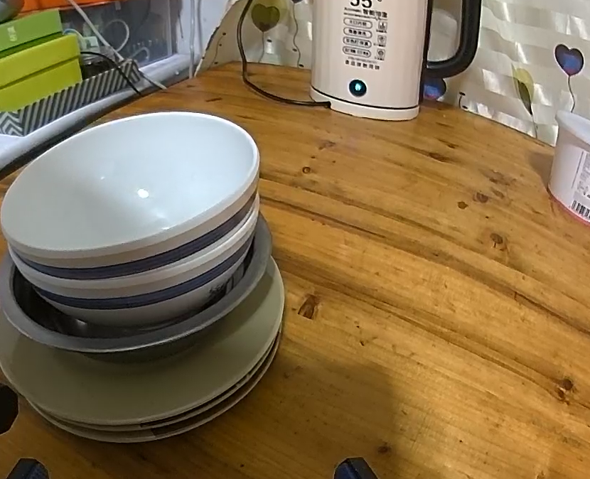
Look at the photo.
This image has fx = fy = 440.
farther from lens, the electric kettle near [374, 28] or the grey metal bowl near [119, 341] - The electric kettle
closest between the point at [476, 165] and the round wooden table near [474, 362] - The round wooden table near [474, 362]
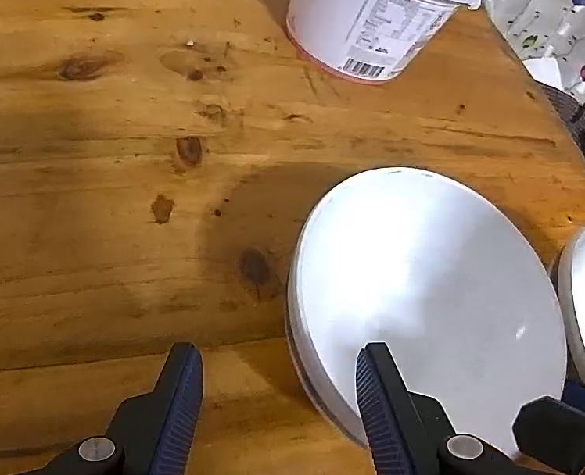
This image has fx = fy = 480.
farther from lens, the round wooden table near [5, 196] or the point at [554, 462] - The round wooden table near [5, 196]
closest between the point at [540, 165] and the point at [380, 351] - The point at [380, 351]
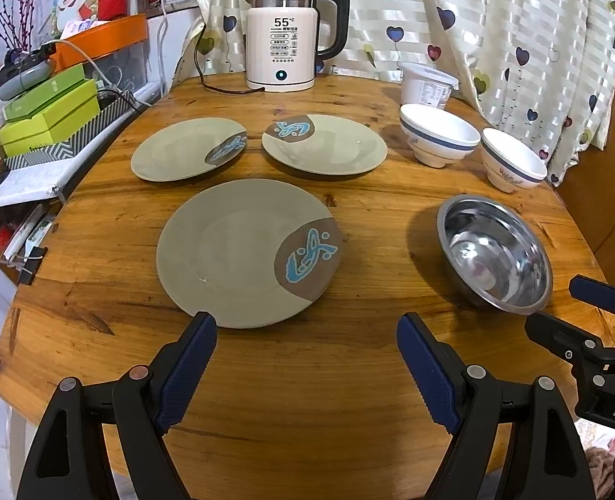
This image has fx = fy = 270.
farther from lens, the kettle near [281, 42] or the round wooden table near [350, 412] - The kettle
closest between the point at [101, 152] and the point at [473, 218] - The point at [473, 218]
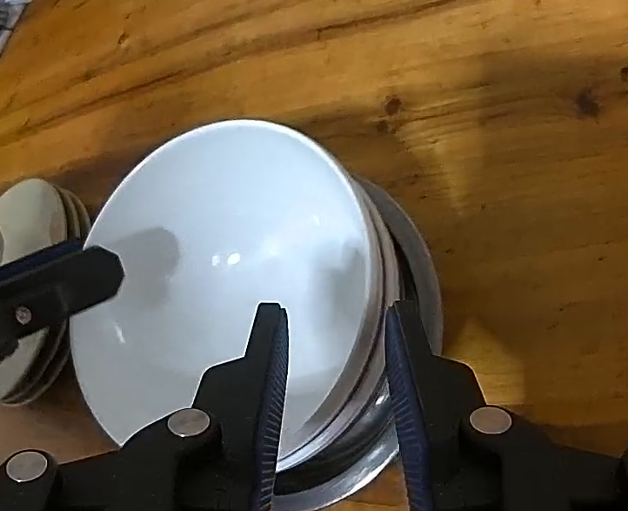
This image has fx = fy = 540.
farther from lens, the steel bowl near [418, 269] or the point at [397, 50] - The point at [397, 50]
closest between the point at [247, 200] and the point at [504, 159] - The point at [247, 200]
